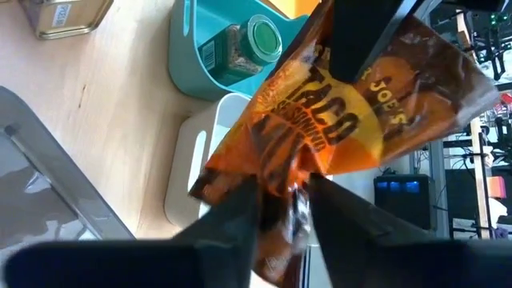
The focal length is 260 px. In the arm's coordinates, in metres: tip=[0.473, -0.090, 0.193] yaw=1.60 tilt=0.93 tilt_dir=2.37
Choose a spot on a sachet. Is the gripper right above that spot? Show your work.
Sachet: pixel (336, 132)
Going straight down, the gripper lands at: (280, 187)
Error right in the image ≈ 0.011 m
Error up in the image ≈ 0.022 m
Image right, in the arm's axes = (cos(yaw), sin(yaw)) = (cos(1.60), sin(1.60)) = (-0.029, 1.000)
Image up, in the arm's axes = (-sin(yaw), cos(yaw)) = (-1.000, -0.029)
Move = error right · image right + error up · image up = 0.011 · (-0.029, 1.000) + 0.022 · (-1.000, -0.029) = (-0.022, 0.010) m
Goal = tip + move = (0.473, -0.090) + (-0.022, 0.010) = (0.451, -0.080) m
Length of the move = √((-0.022)² + 0.010²) = 0.024 m
Lined up (within 0.02 m)? 0.024 ≥ 0.02, so no
